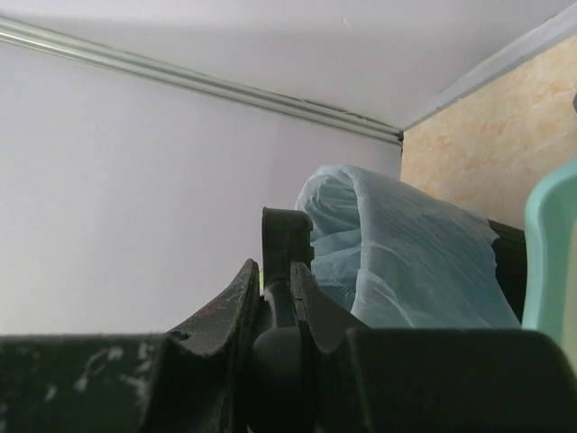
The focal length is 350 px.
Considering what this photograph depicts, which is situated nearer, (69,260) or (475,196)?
(475,196)

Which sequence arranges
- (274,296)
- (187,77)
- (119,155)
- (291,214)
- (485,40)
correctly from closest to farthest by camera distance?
(274,296) < (291,214) < (485,40) < (119,155) < (187,77)

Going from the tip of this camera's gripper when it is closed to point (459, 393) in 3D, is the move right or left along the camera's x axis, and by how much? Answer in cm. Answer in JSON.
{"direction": "right", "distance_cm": 1.9}

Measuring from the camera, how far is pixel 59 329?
2.020 ft

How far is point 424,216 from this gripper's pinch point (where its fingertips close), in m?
0.231

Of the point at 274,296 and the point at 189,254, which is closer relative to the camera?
the point at 274,296

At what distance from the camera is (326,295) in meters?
0.104

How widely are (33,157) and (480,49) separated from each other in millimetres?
789

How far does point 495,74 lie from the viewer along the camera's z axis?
566mm

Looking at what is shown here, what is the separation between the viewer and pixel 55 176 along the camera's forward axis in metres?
0.642

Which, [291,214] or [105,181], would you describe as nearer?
[291,214]

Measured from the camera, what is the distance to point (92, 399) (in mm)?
30

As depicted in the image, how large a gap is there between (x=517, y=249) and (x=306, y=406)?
14.98 inches

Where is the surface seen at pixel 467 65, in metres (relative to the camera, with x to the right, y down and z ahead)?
(0.307, -0.264, 0.600)

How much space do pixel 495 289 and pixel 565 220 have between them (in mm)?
83

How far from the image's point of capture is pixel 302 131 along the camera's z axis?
798 mm

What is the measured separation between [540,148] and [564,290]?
237mm

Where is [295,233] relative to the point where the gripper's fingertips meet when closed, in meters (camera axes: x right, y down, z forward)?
(0.007, -0.013, 0.036)

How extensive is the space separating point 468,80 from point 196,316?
2.244 feet

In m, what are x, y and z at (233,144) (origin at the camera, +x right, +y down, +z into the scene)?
(-0.117, -0.158, 0.747)

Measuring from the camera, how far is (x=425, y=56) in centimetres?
59.4

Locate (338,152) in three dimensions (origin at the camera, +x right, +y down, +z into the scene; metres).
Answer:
(0.116, -0.156, 0.820)

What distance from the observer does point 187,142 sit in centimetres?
71.9

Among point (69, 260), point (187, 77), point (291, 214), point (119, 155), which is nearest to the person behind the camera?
point (291, 214)

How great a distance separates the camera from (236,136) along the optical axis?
751mm

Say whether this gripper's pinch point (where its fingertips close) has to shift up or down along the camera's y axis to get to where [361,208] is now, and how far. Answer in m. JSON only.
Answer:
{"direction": "up", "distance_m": 0.030}

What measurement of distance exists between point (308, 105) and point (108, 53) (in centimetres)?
41.5
